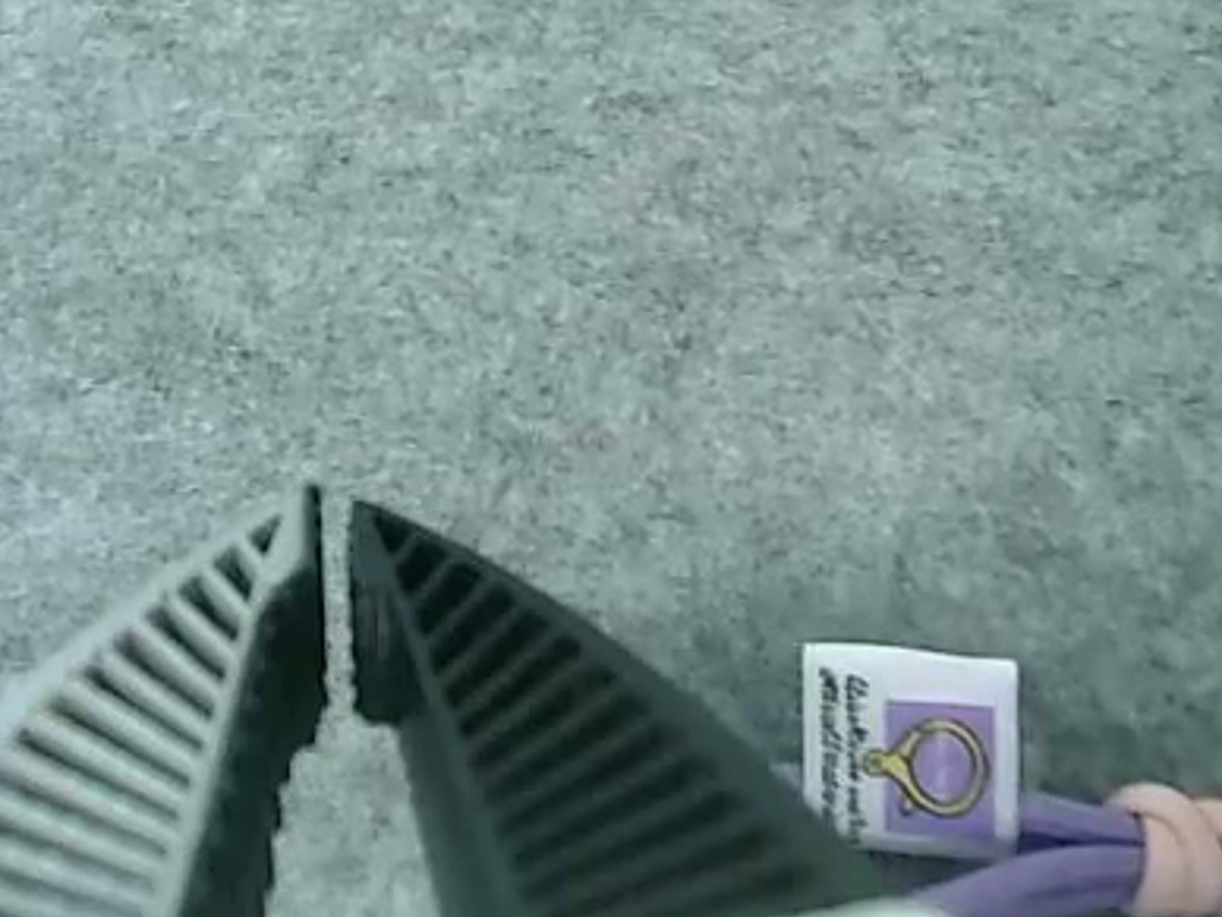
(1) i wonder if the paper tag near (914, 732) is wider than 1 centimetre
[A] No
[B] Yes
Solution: [B]
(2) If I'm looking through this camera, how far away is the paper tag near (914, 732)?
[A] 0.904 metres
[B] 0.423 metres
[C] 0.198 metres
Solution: [C]
